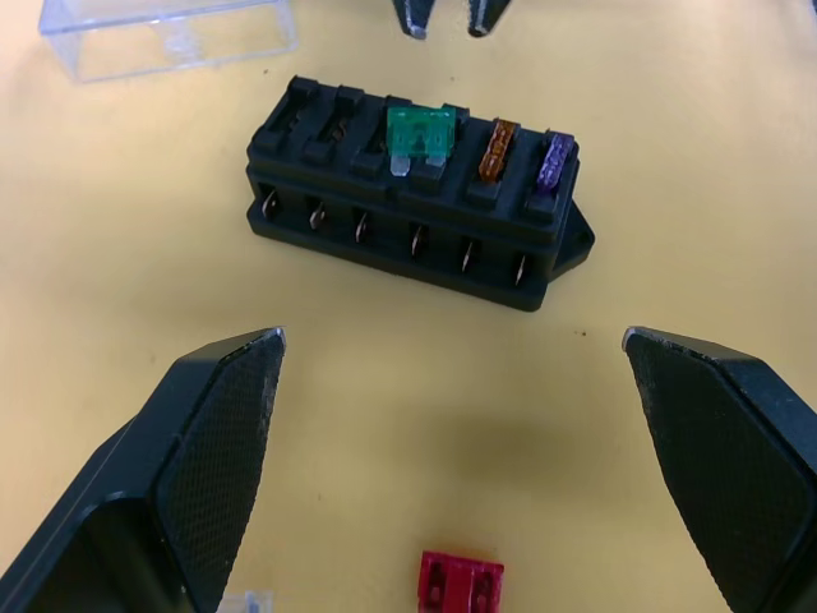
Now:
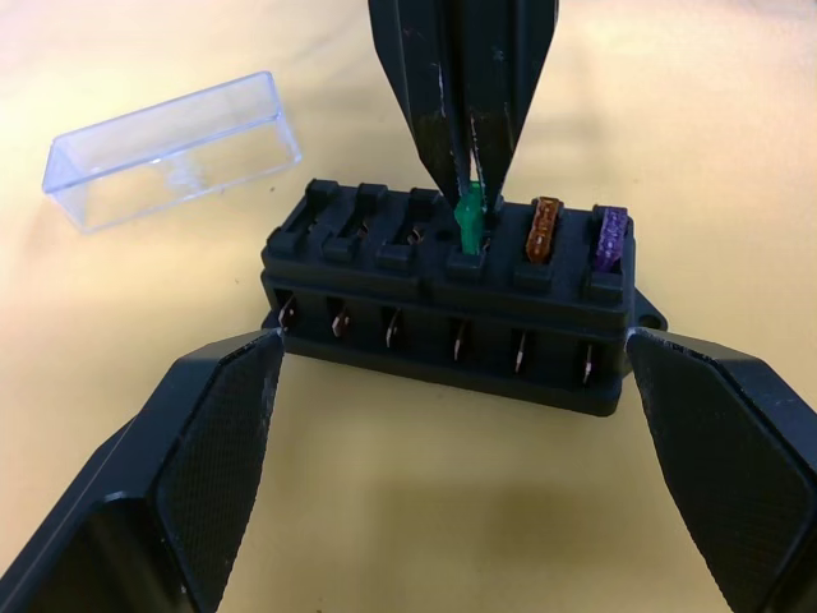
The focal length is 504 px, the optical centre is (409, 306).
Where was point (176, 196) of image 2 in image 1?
[172, 62]
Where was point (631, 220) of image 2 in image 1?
[576, 145]
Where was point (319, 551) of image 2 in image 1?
hidden
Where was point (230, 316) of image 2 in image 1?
[215, 184]
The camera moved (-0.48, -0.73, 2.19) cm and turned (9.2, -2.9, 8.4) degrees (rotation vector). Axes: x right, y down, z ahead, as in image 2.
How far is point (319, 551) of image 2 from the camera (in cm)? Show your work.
Match in image 1: hidden, so can't triangulate
Depth by eye ≈ 11.1 cm
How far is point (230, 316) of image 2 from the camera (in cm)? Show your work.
Match in image 1: (215, 184)
Lens distortion: small
Without the rotation = (215, 184) rotated by (-9.2, 2.9, -8.4) degrees = (238, 295)
Parallax in y = 295 − 316 = -21 px
Pixels from centre = 295 − 306 = -11 px
Depth = (focal length × move down − pixels from centre × move ahead) / parallax = (504 × (-0.73) − (-11) × 2.19) / (-21) = (-367.92 − (-24.09)) / (-21) = -343.83 / (-21) = 16.4 cm
